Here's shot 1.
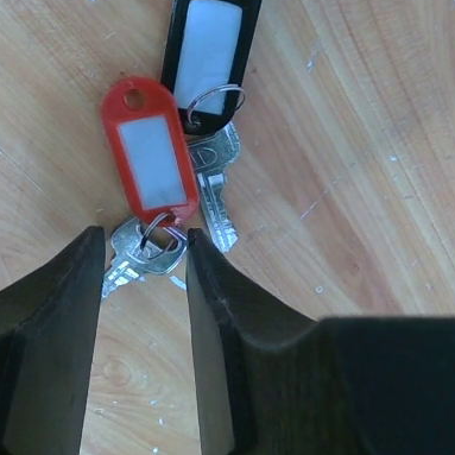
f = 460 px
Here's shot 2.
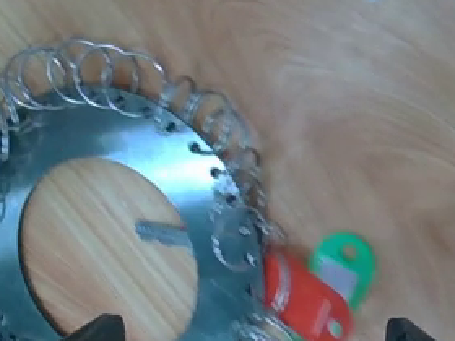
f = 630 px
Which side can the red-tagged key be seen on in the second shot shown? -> right
